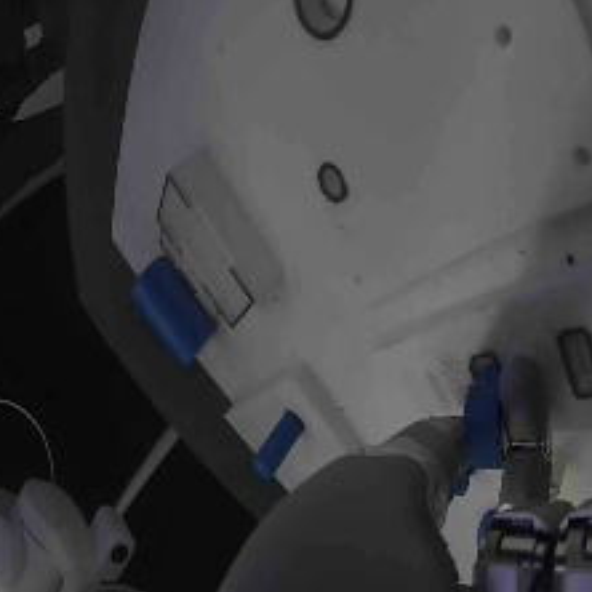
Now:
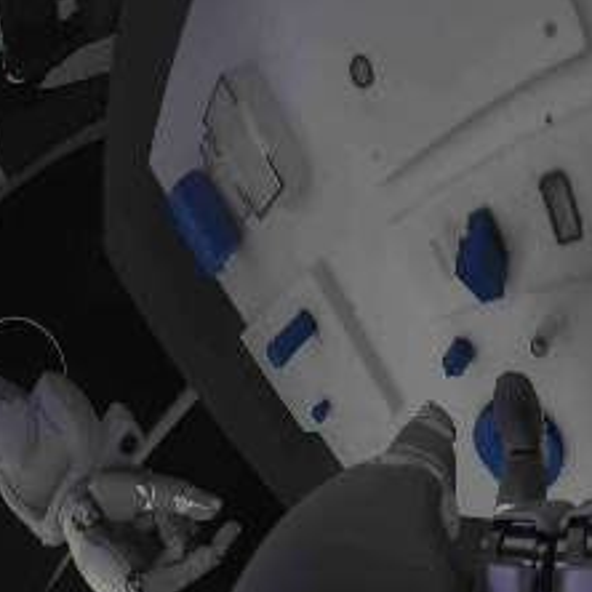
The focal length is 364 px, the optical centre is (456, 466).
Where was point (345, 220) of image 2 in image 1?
[327, 331]
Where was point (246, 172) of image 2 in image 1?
[211, 276]
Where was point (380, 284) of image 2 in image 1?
[371, 397]
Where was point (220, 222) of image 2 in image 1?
[191, 314]
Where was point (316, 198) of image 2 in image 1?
[292, 305]
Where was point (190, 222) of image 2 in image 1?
[159, 321]
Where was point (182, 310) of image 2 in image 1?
[165, 370]
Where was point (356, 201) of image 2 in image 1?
[338, 315]
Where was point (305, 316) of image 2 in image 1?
[291, 417]
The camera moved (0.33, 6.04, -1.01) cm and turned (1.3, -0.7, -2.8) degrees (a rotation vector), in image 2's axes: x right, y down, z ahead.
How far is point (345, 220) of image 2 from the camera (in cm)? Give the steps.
In image 1: (327, 331)
Lens distortion: too large to triangulate
Estimated depth ≈ 18.9 cm
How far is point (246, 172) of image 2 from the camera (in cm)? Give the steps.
In image 1: (211, 276)
Lens distortion: too large to triangulate
Estimated depth ≈ 17.1 cm
